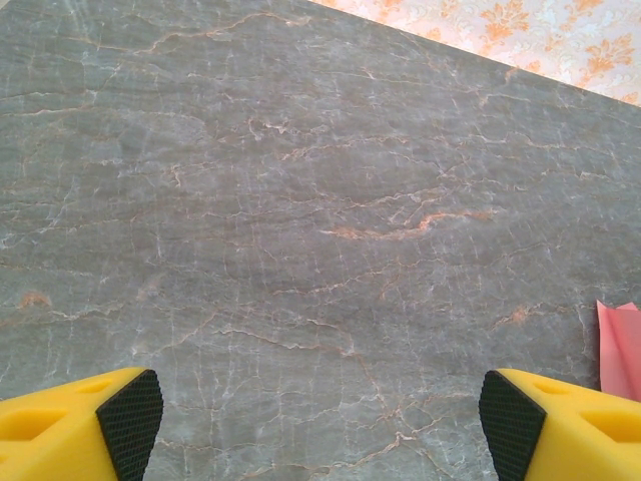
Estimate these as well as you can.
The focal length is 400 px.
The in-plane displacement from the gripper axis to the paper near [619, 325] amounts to 10.6 inches right and 5.9 inches down.
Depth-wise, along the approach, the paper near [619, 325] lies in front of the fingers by 8.6 inches.
